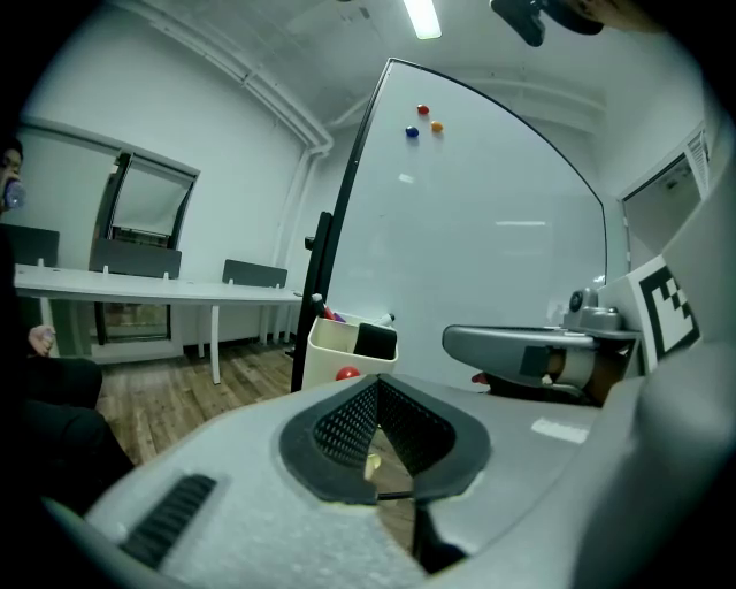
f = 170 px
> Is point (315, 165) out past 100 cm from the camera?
yes
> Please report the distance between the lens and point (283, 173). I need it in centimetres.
Close to 181.2 cm.
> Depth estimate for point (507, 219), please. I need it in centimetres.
It's 32.3 cm away.
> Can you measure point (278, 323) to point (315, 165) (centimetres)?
Best guess: 231.6 cm.
